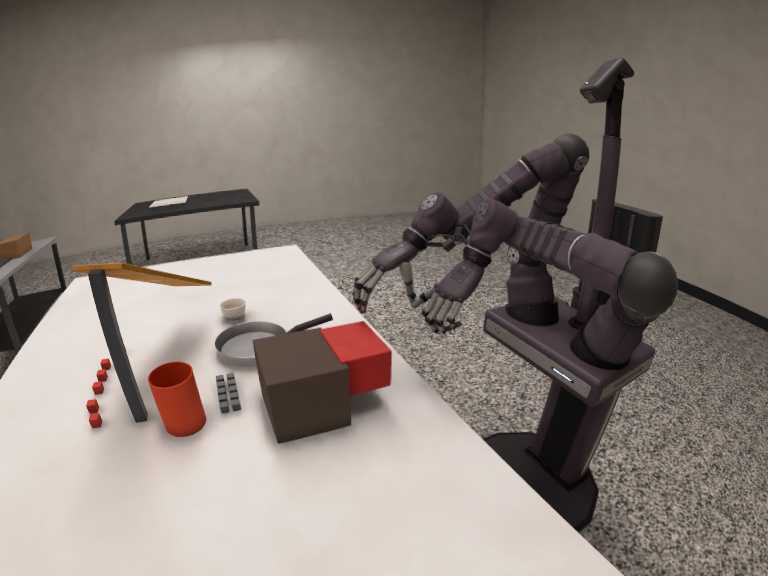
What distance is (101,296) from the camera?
59.7 centimetres

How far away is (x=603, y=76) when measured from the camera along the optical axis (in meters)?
0.735

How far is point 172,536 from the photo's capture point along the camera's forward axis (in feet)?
1.538

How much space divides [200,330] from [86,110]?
5.902 m

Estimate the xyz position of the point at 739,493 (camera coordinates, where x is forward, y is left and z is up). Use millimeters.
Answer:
(1182, -1873, -1083)

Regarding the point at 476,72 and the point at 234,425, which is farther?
the point at 476,72

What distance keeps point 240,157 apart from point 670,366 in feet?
20.691

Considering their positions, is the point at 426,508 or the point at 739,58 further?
the point at 739,58

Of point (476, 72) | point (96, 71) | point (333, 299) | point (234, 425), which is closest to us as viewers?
point (234, 425)

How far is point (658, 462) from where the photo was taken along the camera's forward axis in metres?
1.534

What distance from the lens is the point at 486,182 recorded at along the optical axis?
7775 mm

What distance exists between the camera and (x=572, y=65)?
510.9cm

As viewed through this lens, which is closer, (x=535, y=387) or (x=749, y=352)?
(x=535, y=387)

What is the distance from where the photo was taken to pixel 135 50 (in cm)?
428.3

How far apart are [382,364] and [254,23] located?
6.462 m

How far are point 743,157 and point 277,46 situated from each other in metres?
6.975

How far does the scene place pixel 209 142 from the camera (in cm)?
540.9

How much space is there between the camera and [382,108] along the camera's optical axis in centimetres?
645.6

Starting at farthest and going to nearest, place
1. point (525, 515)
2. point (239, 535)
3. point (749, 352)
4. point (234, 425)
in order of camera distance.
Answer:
point (749, 352) > point (234, 425) > point (525, 515) > point (239, 535)

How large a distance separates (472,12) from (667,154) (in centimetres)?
498.5

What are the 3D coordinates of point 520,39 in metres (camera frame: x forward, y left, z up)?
(5.929, -2.603, 4.739)

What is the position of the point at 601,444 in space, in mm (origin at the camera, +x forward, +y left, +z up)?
(1730, -1180, -849)

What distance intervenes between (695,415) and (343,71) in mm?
6719
